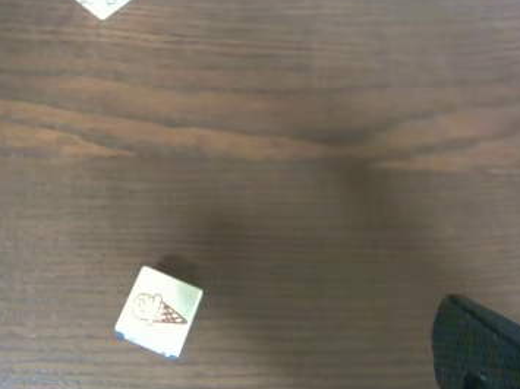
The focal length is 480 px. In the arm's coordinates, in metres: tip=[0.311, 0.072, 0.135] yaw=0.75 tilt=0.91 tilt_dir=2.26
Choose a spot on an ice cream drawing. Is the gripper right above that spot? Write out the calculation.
Ice cream drawing: at (151, 310)
Going straight down, the gripper lands at: (169, 377)
Offset right in the image: about -0.011 m
Offset up in the image: about 0.025 m
Image right, in the arm's axes = (cos(yaw), sin(yaw)) = (cos(0.75), sin(0.75)) = (0.732, 0.682)
Image up, in the arm's axes = (-sin(yaw), cos(yaw)) = (-0.682, 0.732)
Move = offset right * image right + offset up * image up = -0.011 * (0.732, 0.682) + 0.025 * (-0.682, 0.732) = (-0.025, 0.011) m
Goal = tip + move = (0.311, 0.072) + (-0.025, 0.011) = (0.286, 0.083) m
Length of the move = sqrt((-0.025)^2 + 0.011^2) = 0.027 m
Lined up (within 0.02 m)? 0.027 >= 0.02, so no
